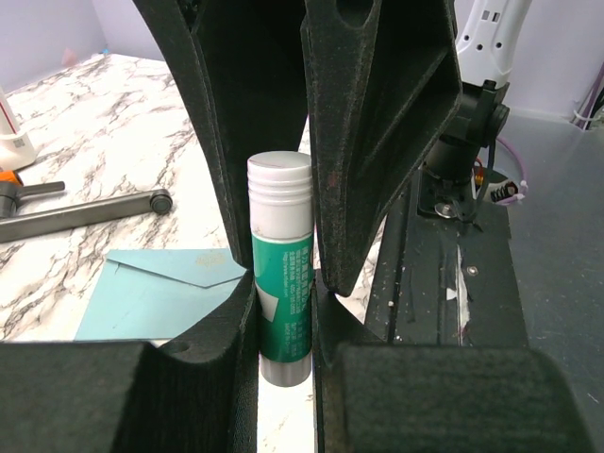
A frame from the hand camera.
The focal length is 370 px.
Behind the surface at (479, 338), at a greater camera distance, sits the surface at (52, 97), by 32 cm.
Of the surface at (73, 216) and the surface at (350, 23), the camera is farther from the surface at (73, 216).
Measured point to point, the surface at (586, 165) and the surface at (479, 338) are 42 cm apart.
